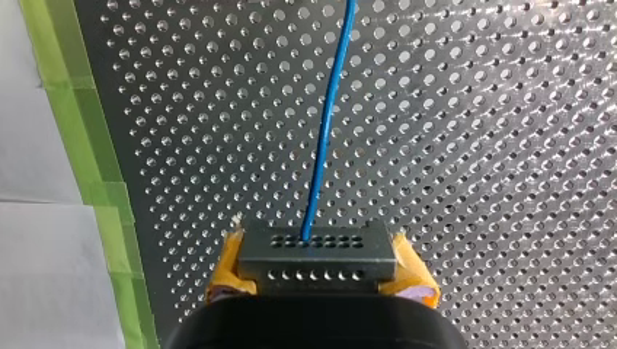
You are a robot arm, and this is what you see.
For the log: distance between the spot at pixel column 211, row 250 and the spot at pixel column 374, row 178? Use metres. 0.188
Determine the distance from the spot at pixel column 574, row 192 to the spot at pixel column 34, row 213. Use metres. 0.531
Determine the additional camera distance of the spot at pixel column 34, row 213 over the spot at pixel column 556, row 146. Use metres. 0.089
